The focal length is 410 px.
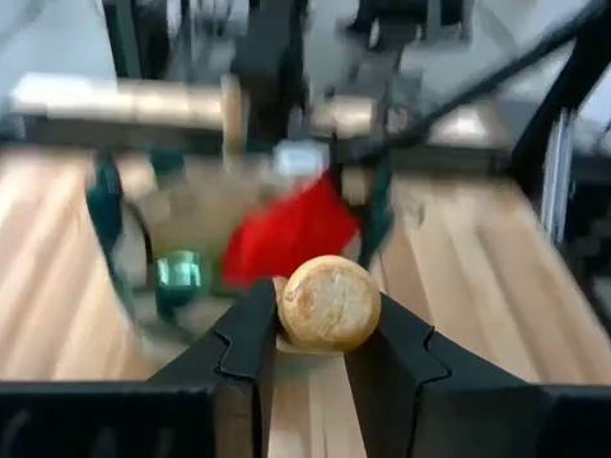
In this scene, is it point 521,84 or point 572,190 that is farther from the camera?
point 572,190

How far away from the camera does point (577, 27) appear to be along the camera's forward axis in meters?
0.467

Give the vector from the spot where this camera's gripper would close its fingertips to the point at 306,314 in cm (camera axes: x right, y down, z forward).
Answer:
(0.0, -0.4, -3.2)

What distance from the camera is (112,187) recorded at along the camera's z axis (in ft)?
0.890

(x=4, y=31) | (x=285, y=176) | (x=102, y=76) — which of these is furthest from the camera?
(x=4, y=31)

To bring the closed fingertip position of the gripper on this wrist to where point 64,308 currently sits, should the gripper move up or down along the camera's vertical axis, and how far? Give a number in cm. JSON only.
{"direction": "down", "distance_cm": 5.8}

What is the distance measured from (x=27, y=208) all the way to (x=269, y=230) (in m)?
0.349

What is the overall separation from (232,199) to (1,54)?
2915mm

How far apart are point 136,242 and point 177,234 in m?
0.047

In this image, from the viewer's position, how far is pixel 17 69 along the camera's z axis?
225.6cm

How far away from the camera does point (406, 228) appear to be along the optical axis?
530mm

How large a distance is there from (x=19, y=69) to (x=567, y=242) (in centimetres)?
279.7

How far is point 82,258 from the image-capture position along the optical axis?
1.392 feet

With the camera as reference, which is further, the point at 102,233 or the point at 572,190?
the point at 572,190

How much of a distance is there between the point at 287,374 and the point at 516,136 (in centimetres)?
44.8

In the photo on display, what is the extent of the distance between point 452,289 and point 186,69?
2.166 m

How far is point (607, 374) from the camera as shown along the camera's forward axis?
42.1 centimetres

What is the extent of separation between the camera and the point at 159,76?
1976 millimetres

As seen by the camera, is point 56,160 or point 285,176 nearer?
point 285,176

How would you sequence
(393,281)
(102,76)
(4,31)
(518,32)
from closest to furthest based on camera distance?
(393,281) → (102,76) → (4,31) → (518,32)

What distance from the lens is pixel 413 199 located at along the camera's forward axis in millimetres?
573

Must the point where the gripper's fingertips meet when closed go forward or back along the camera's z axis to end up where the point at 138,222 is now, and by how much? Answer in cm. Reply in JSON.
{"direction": "forward", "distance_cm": 19.1}

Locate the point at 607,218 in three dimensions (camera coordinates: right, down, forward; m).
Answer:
(0.454, -0.016, 0.657)

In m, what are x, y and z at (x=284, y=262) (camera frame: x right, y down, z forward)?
(-0.015, 0.023, 0.287)

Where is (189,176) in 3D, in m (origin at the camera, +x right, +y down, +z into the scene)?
(-0.096, -0.043, 0.332)

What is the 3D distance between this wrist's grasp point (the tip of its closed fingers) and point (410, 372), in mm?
48

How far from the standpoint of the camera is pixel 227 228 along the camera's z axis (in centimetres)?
35.4
